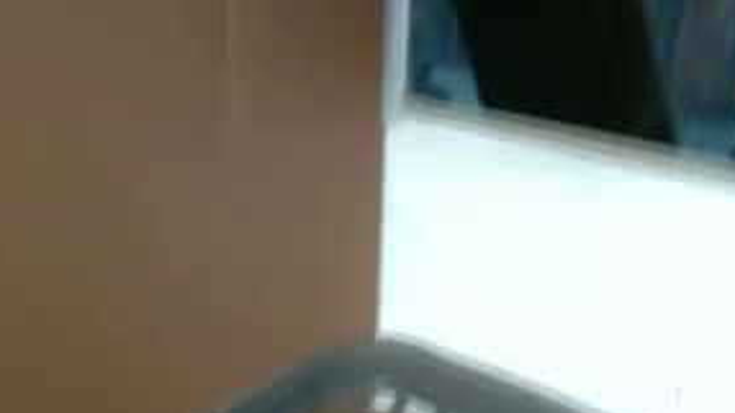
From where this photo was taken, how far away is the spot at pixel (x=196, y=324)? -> 71.2 cm.
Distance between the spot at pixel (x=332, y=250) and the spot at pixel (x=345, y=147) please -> 10.7 cm.
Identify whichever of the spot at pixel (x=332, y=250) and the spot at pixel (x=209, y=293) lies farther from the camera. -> The spot at pixel (x=332, y=250).
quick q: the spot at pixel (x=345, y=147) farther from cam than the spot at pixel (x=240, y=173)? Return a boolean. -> True
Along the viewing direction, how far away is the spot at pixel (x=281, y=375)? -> 57.1 cm.
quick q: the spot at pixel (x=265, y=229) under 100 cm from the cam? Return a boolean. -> True
